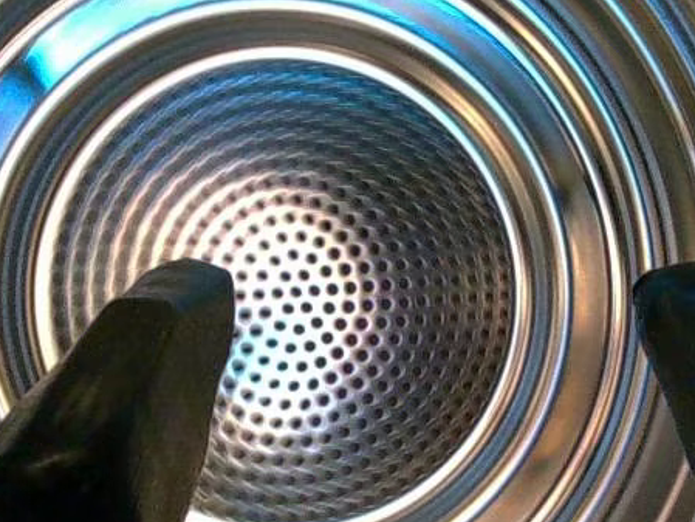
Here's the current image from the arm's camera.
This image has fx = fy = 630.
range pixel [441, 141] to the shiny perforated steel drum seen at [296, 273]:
12.9 cm
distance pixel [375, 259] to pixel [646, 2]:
21.7 cm
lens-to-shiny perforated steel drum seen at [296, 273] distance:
41.4 cm
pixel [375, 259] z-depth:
41.8 cm
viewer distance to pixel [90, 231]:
39.4 cm
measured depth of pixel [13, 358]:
37.2 cm
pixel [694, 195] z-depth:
37.8 cm
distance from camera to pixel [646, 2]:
35.5 cm
